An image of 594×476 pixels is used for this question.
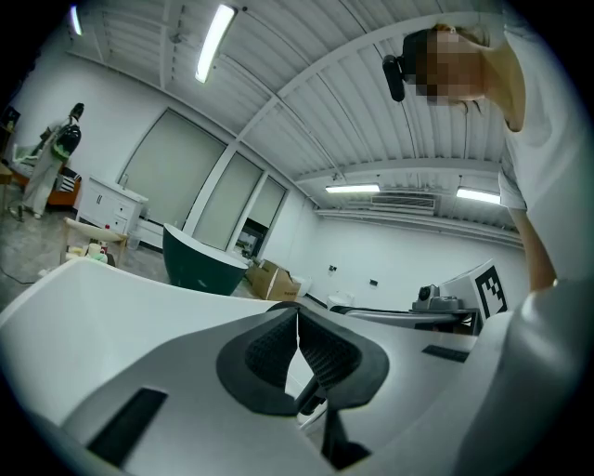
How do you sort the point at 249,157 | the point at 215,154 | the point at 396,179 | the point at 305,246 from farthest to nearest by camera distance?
1. the point at 305,246
2. the point at 249,157
3. the point at 215,154
4. the point at 396,179

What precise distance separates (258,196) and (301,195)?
4.320ft

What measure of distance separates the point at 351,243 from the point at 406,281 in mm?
1631

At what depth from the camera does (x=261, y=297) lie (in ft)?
7.925

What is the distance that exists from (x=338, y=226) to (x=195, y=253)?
3594mm

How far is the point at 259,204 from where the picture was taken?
11.064 feet

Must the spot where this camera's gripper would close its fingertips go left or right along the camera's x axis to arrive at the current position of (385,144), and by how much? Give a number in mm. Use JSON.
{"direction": "right", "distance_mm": 1295}

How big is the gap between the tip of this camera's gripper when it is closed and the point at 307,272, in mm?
4205

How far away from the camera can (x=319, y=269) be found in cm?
395.5

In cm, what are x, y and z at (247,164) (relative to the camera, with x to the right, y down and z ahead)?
(-115.6, -172.1, 294.2)

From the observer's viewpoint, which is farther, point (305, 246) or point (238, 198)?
point (305, 246)

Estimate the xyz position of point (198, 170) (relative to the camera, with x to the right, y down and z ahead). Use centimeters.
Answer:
(-197.7, -134.8, 230.3)

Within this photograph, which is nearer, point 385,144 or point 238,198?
point 385,144

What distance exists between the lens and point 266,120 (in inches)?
79.46

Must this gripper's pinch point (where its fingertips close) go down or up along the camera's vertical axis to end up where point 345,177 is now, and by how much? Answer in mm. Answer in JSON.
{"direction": "up", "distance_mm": 1260}

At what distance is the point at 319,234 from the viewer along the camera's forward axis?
438.5cm

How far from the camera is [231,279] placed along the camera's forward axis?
1751 mm

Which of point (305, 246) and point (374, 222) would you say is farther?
point (305, 246)

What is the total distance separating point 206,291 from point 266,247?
6.797ft

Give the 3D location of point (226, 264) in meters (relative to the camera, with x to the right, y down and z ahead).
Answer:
(-0.875, 0.332, 1.628)

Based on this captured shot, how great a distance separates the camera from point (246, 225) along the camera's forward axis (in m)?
3.367

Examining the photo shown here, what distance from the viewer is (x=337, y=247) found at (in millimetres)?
3809

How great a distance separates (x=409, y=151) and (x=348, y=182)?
1487 millimetres

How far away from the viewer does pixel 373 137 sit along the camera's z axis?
5.302 feet

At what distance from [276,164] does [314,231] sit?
240.2 cm

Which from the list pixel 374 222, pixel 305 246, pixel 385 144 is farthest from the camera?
pixel 305 246

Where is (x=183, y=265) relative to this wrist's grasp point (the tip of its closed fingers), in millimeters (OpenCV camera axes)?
(-1264, 251, 1175)
